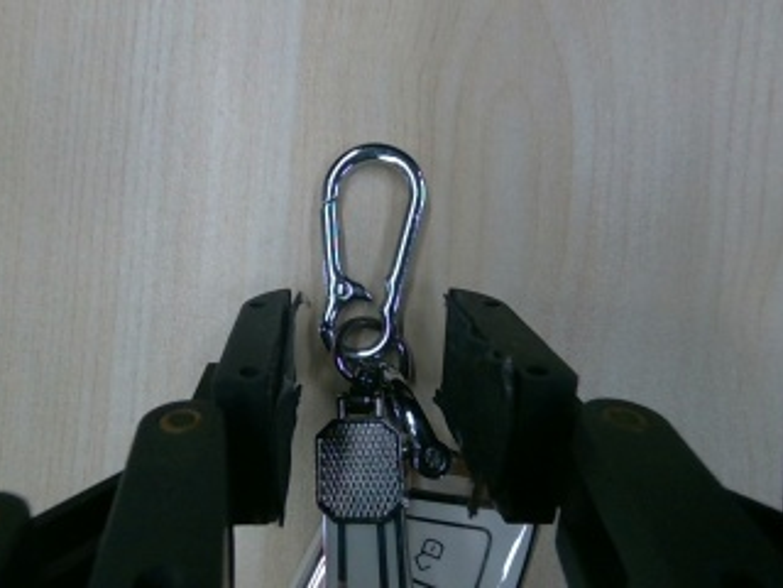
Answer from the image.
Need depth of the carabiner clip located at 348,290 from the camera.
About 9.8 cm
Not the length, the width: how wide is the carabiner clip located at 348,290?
About 1.7 cm
